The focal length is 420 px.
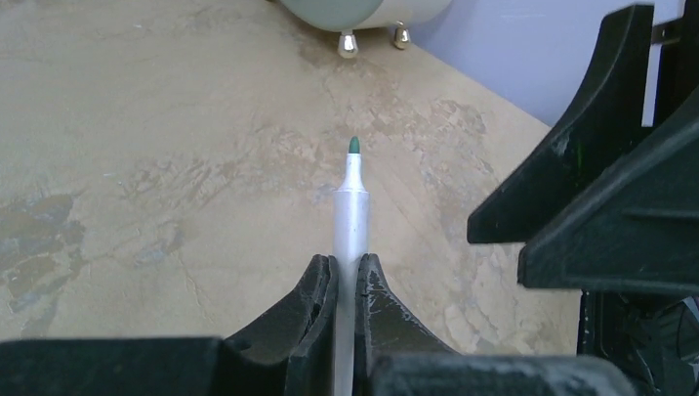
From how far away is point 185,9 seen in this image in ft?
1.672

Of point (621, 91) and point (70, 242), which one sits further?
point (70, 242)

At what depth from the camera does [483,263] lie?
41.5 centimetres

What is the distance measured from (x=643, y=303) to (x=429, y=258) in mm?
238

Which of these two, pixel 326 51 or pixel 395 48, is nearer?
pixel 326 51

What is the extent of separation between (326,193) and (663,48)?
290 mm

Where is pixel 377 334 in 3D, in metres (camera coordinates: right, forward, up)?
(0.005, 0.079, -0.026)

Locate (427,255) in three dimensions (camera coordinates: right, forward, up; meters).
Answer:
(0.074, 0.399, -0.055)

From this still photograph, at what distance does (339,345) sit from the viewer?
12.9 cm

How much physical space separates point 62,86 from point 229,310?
0.848 feet

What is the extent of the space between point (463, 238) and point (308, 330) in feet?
1.209

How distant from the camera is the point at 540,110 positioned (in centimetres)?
65.9

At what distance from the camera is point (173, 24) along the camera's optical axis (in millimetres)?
484

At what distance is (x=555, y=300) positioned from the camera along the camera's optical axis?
416 millimetres

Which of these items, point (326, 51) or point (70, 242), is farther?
point (326, 51)

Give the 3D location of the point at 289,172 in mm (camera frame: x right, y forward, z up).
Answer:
(-57, 408, 24)

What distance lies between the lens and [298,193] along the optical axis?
0.396 metres

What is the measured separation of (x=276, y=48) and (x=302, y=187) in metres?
0.214

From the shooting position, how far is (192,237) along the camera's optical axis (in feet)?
1.106

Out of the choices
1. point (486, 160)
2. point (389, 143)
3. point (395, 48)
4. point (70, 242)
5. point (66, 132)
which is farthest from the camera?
point (395, 48)

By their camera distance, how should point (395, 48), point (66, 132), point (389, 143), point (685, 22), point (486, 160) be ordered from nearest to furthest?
point (685, 22)
point (66, 132)
point (389, 143)
point (486, 160)
point (395, 48)

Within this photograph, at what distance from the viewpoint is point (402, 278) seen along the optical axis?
0.375 metres

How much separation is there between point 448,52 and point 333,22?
10.18 inches
